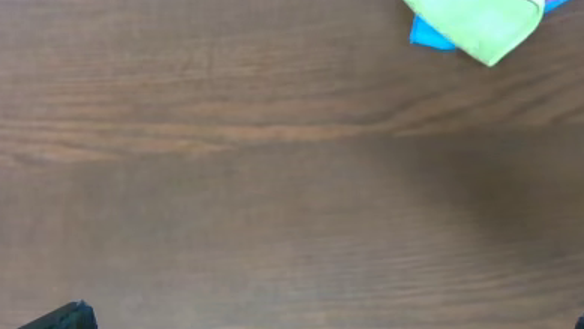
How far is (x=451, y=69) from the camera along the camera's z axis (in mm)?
449

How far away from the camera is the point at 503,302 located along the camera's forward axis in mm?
360

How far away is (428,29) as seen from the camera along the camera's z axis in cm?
45.6

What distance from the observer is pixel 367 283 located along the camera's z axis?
37.9 cm

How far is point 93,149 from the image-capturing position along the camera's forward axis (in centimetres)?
45.9

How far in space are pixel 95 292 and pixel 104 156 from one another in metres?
0.121

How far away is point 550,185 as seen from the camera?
15.45 inches

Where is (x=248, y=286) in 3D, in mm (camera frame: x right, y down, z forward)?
(-34, 97, 390)

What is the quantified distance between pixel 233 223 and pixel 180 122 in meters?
0.113

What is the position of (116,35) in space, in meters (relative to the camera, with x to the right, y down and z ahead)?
(-0.177, -0.131, 0.511)

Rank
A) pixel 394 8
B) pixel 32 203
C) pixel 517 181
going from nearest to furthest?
pixel 517 181, pixel 32 203, pixel 394 8

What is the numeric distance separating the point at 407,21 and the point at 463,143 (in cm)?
14.1

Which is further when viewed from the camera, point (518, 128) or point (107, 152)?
point (107, 152)

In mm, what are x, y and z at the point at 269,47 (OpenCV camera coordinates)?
(-21, -115, 483)

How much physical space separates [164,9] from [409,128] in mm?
283

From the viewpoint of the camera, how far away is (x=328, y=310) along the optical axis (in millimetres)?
375

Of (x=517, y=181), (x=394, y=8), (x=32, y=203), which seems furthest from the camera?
(x=394, y=8)

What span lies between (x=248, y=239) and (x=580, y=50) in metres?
0.355

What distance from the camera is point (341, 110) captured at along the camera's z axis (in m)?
0.445

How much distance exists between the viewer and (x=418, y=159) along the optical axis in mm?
416

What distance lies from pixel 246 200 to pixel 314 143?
0.078 metres

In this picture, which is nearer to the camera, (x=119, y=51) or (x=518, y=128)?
(x=518, y=128)

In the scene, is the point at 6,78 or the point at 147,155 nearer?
the point at 147,155
